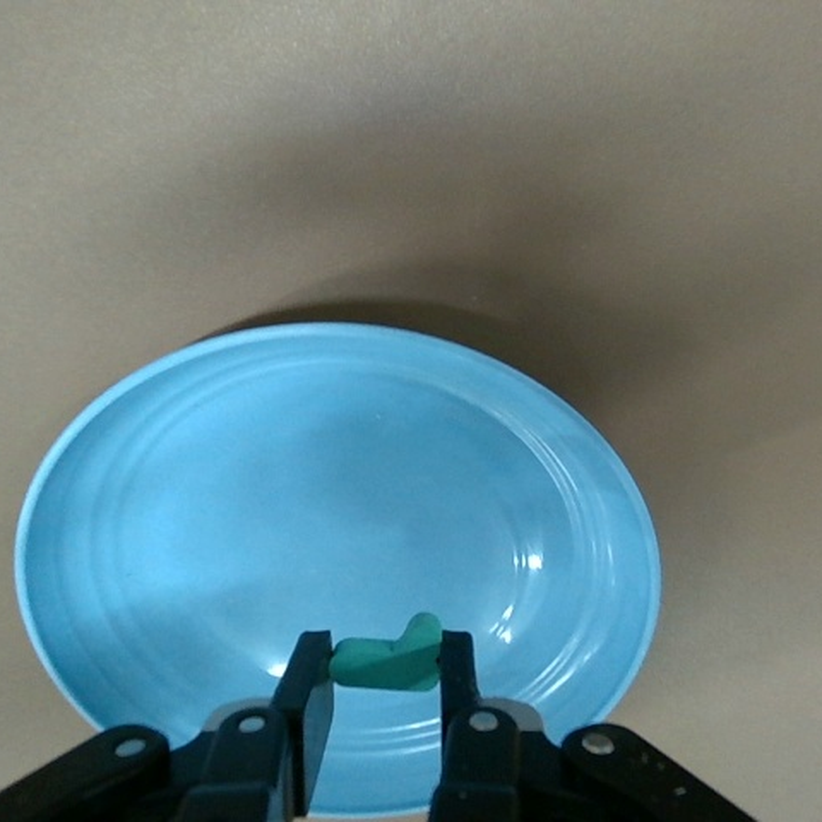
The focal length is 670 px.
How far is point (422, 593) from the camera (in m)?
0.226
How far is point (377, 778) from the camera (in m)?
0.253
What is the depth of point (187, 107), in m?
0.164
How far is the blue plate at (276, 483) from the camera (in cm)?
19.0
